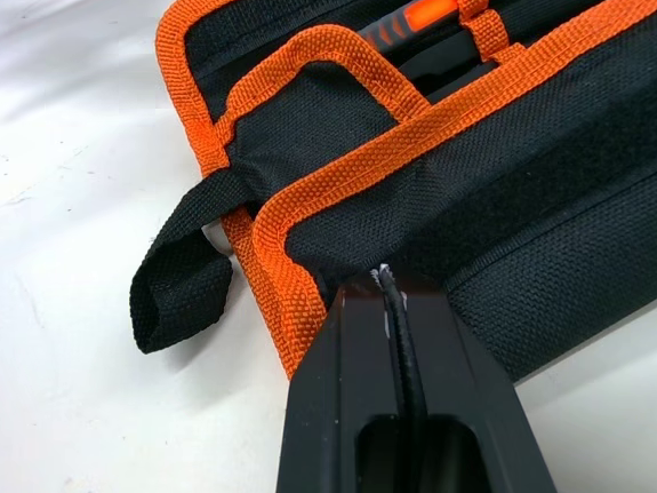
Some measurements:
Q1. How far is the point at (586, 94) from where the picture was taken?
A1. 4.0 inches

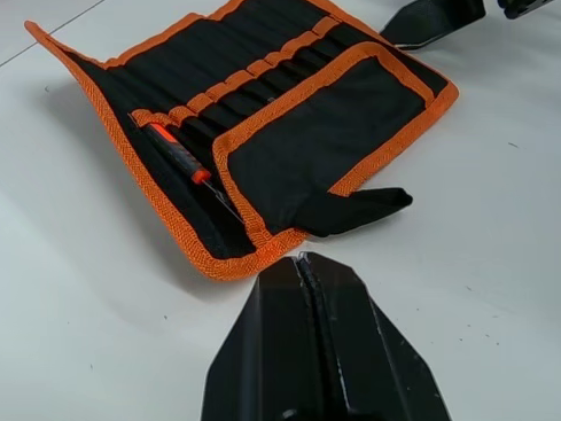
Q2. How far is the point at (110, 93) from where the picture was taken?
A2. 8.5 inches

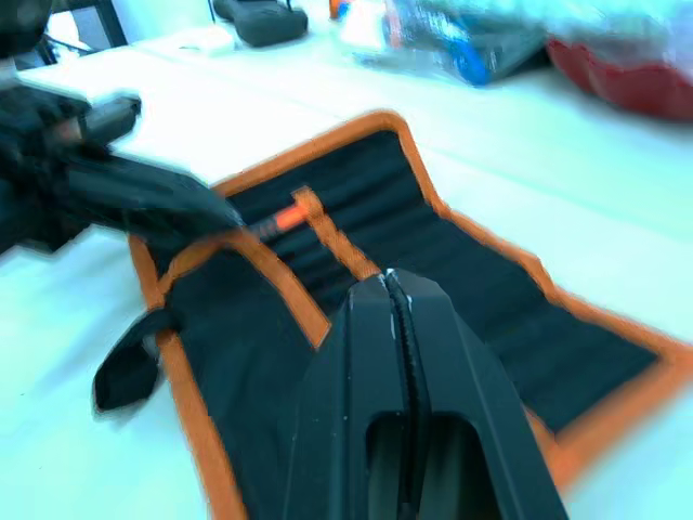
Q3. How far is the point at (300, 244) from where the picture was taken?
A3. 8.3 inches

